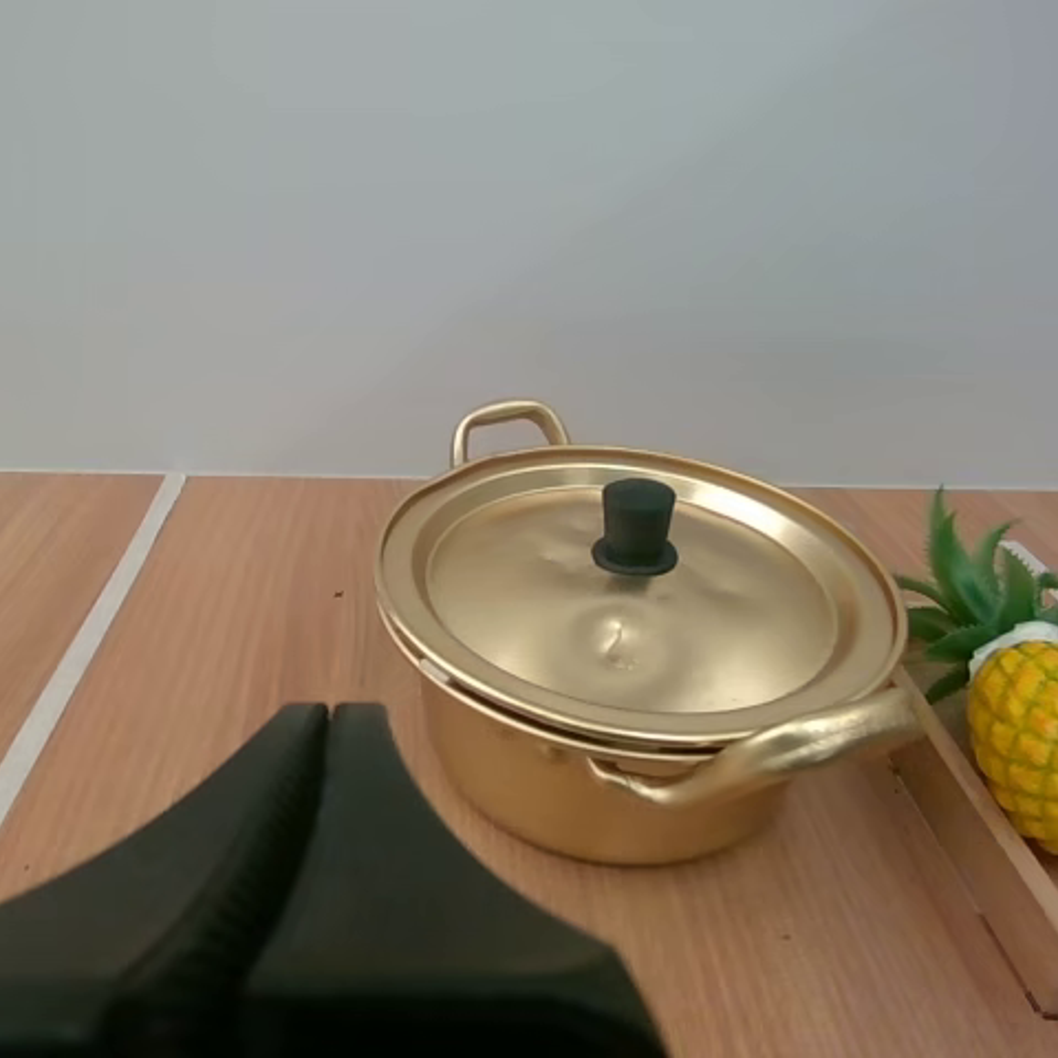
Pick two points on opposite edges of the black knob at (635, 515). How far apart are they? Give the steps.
Real span ≈ 3.1 cm
Endpoints: (635, 479), (635, 574)
Apparent span = 574 - 479 = 95 px
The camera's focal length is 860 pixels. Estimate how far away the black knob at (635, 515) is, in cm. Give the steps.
Depth = focal length · real span / apparent span = 860 · 3.1 / 95 = 28.1 cm
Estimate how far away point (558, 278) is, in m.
0.44
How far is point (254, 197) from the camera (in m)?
0.42
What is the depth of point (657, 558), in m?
0.28
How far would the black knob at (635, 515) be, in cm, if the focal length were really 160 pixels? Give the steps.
Depth = focal length · real span / apparent span = 160 · 3.1 / 95 = 5.2 cm
